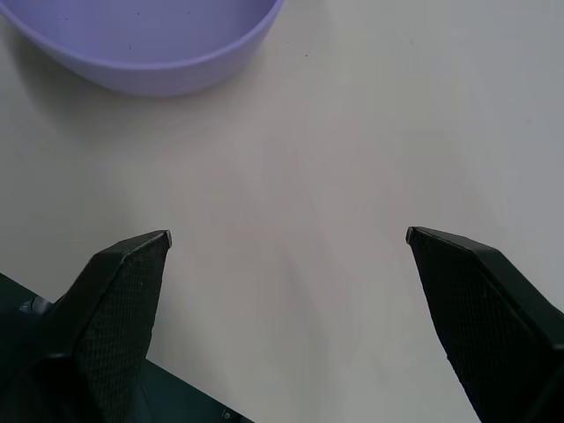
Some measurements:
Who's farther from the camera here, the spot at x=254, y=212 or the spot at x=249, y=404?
spot at x=254, y=212
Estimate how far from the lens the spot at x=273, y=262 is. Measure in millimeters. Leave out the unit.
184
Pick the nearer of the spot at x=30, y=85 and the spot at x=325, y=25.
spot at x=30, y=85
